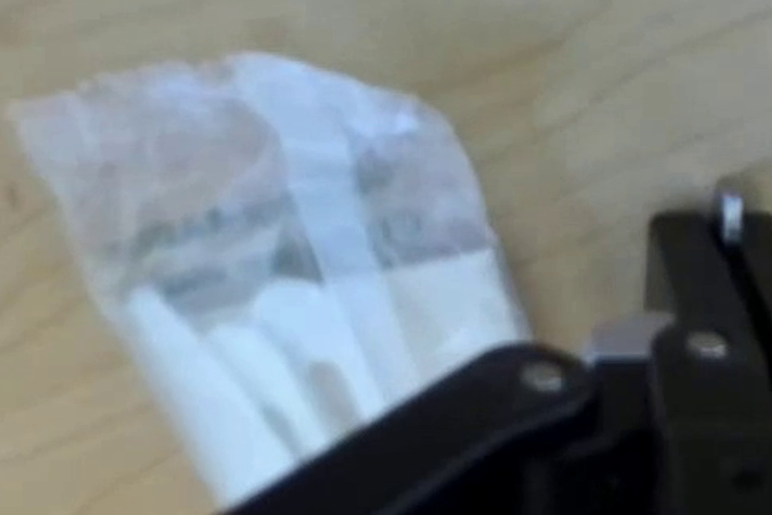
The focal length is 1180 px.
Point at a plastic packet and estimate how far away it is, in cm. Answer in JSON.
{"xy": [261, 181], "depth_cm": 16.0}
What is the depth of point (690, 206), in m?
0.17
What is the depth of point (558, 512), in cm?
12.2
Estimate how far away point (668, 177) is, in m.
0.17
